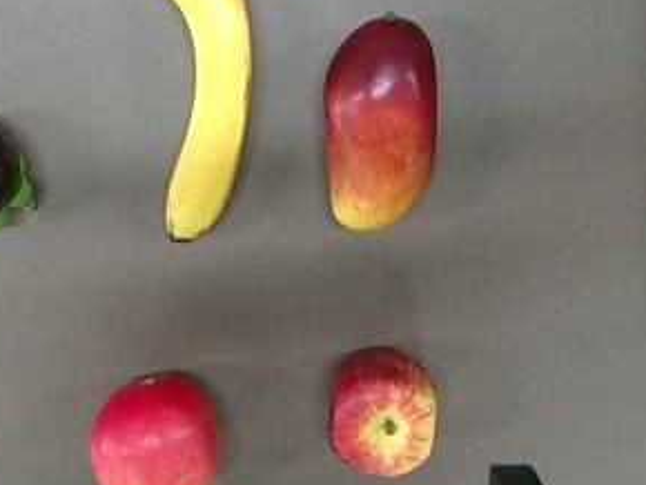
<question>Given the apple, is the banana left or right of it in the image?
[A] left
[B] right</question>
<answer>A</answer>
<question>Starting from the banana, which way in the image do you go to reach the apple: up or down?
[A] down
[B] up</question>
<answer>A</answer>
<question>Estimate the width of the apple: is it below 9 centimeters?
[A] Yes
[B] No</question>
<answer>A</answer>
